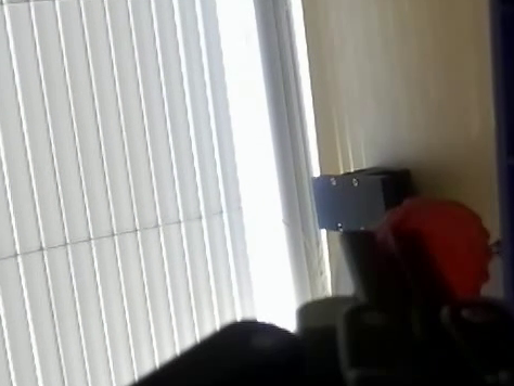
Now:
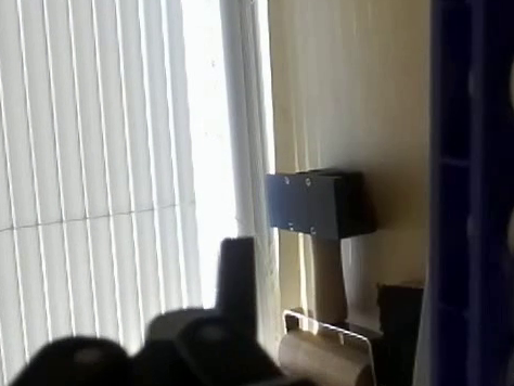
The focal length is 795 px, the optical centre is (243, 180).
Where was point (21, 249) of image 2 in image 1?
[75, 264]
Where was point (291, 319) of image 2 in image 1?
hidden
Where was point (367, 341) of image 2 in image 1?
hidden
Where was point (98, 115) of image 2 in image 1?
[142, 129]
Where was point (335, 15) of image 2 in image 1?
[372, 15]
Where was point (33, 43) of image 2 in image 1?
[75, 63]
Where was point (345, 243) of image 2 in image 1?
hidden
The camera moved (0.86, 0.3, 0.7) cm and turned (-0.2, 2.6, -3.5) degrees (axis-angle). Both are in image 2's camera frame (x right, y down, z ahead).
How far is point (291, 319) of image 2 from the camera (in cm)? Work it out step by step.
Same point in image 1: hidden, so can't triangulate
Depth ~ 74.7 cm
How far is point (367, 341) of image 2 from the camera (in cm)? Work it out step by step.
Same point in image 1: hidden, so can't triangulate
Depth ~ 63.4 cm
